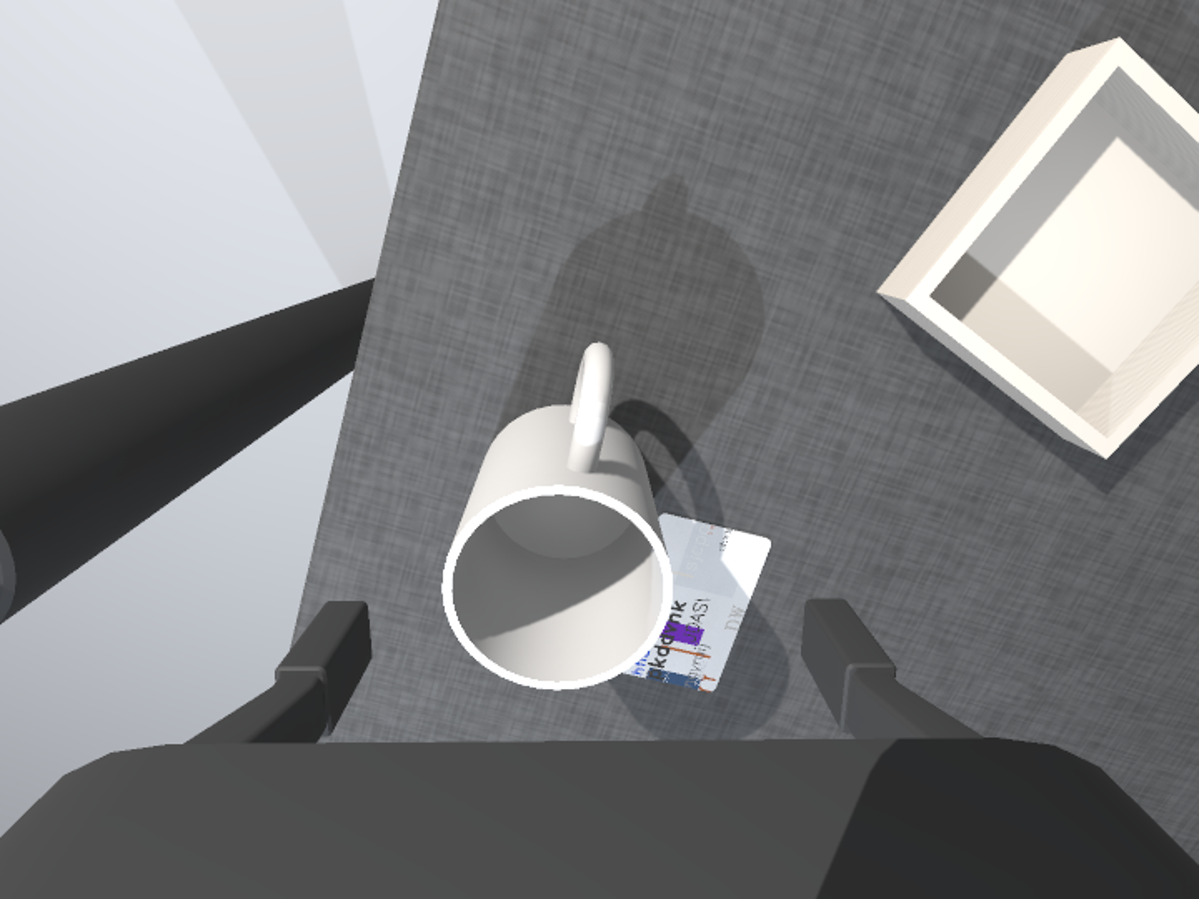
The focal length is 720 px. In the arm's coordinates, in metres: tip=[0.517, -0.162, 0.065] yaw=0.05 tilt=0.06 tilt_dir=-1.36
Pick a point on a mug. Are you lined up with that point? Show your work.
Mug: at (560, 553)
Where the gripper would land: (585, 491)
Gap right in the image: about -0.010 m
Gap up in the image: about -0.066 m
Image right, in the arm's axes = (cos(yaw), sin(yaw)) = (cos(0.05), sin(0.05)) = (0.999, 0.050)
Image up, in the arm's axes = (-sin(yaw), cos(yaw)) = (-0.050, 0.999)
Move = gap right * image right + gap up * image up = -0.010 * (0.999, 0.050) + (-0.066) * (-0.050, 0.999) = (-0.007, -0.066) m
New position = tip + move = (0.517, -0.162) + (-0.007, -0.066) = (0.510, -0.228) m
Length of the move = sqrt((-0.007)^2 + (-0.066)^2) = 0.066 m
Lined up (within 0.02 m)? 0.066 >= 0.02, so no
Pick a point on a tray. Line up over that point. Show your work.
Tray: at (1073, 252)
Where the gripper would land: (585, 491)
Gap right in the image: about 0.198 m
Gap up in the image: about 0.065 m
Image right, in the arm's axes = (cos(yaw), sin(yaw)) = (cos(0.05), sin(0.05)) = (0.999, 0.050)
Image up, in the arm's axes = (-sin(yaw), cos(yaw)) = (-0.050, 0.999)
Move = gap right * image right + gap up * image up = 0.198 * (0.999, 0.050) + 0.065 * (-0.050, 0.999) = (0.195, 0.075) m
New position = tip + move = (0.517, -0.162) + (0.195, 0.075) = (0.712, -0.087) m
Length of the move = sqrt(0.195^2 + 0.075^2) = 0.209 m
Already lined up (within 0.02 m)? 0.209 >= 0.02, so no
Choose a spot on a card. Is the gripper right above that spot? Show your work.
Card: at (703, 601)
Where the gripper would land: (585, 491)
Gap right in the image: about 0.056 m
Gap up in the image: about -0.093 m
Image right, in the arm's axes = (cos(yaw), sin(yaw)) = (cos(0.05), sin(0.05)) = (0.999, 0.050)
Image up, in the arm's axes = (-sin(yaw), cos(yaw)) = (-0.050, 0.999)
Move = gap right * image right + gap up * image up = 0.056 * (0.999, 0.050) + (-0.093) * (-0.050, 0.999) = (0.061, -0.090) m
New position = tip + move = (0.517, -0.162) + (0.061, -0.090) = (0.578, -0.252) m
Length of the move = sqrt(0.061^2 + (-0.090)^2) = 0.109 m
Lined up (within 0.02 m)? 0.109 >= 0.02, so no
